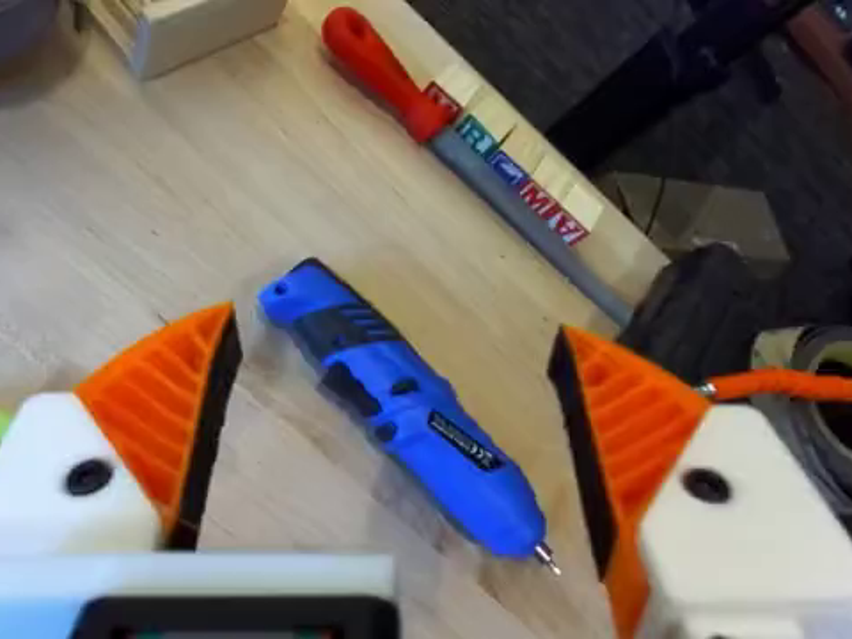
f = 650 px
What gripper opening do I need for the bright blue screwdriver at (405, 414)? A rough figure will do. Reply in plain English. Around 5 centimeters across.
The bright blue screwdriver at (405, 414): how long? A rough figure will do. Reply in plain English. Roughly 23 centimeters.
